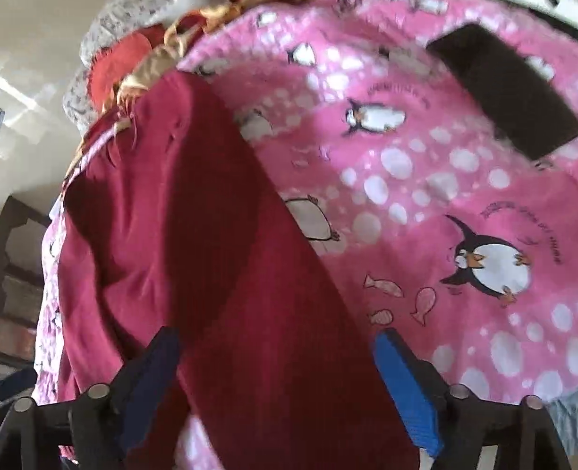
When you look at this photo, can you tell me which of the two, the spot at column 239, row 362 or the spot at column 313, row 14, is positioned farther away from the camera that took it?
the spot at column 313, row 14
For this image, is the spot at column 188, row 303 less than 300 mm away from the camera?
yes
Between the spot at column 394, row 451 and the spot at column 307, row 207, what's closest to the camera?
the spot at column 394, row 451
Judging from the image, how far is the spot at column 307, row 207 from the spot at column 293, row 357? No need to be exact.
approximately 104 mm
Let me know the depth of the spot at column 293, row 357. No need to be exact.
approximately 145 mm
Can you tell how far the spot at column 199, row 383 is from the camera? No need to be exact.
approximately 147 mm
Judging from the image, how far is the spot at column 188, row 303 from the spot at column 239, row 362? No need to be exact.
approximately 52 mm
